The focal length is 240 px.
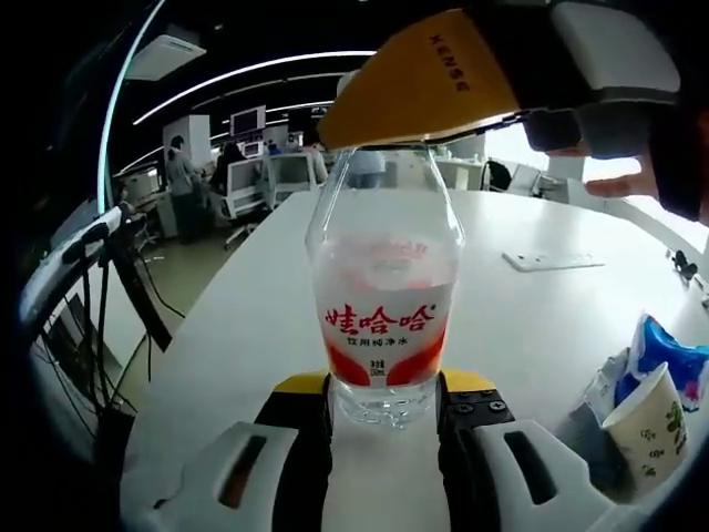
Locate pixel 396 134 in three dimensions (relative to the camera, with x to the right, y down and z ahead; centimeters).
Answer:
(0.5, -3.2, 4.8)

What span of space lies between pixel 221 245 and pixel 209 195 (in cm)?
72.4

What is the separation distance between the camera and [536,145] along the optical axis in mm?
71

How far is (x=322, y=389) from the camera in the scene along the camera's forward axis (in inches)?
3.47

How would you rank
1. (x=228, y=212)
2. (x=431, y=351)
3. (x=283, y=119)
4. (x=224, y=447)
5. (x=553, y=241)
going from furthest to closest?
(x=283, y=119) > (x=228, y=212) > (x=553, y=241) > (x=431, y=351) > (x=224, y=447)

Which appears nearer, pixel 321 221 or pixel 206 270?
pixel 321 221

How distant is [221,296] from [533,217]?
2.479 ft

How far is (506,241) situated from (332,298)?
42.3 cm

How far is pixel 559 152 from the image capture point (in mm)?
67

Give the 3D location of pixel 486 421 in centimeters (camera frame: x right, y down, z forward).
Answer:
(3.8, 5.1, 6.2)

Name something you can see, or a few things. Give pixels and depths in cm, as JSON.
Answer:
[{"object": "white table", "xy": [532, 310], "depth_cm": 22.4}]

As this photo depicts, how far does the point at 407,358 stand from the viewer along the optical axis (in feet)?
0.260

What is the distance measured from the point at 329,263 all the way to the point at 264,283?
0.798 feet

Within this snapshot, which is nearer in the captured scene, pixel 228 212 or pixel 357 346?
pixel 357 346

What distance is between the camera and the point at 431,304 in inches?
2.80

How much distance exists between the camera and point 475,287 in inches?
10.53

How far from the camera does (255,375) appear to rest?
0.159 metres

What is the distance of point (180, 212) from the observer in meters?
2.217
